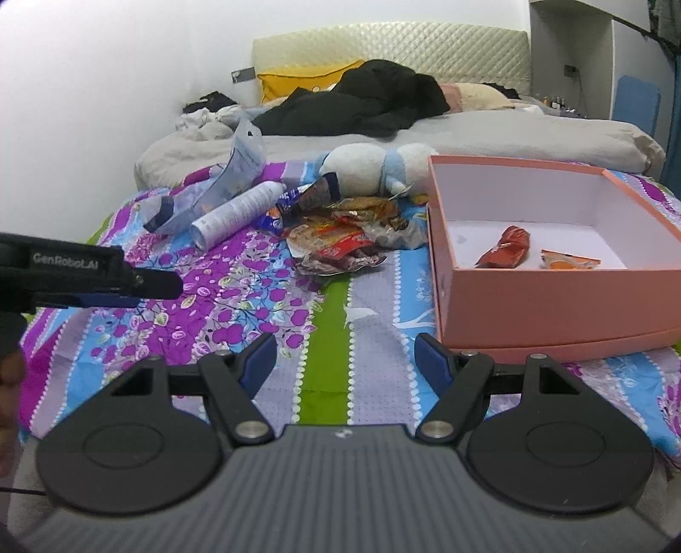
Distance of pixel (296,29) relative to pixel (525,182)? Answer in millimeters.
It's about 1911mm.
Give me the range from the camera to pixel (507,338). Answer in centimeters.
Estimated at 24.9cm.
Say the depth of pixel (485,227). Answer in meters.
About 0.488m from the camera.
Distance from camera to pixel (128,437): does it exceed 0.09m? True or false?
False.
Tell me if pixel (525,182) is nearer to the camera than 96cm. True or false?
True.
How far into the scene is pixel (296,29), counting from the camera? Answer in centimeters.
Pixel (296,29) sits about 162.1cm away.
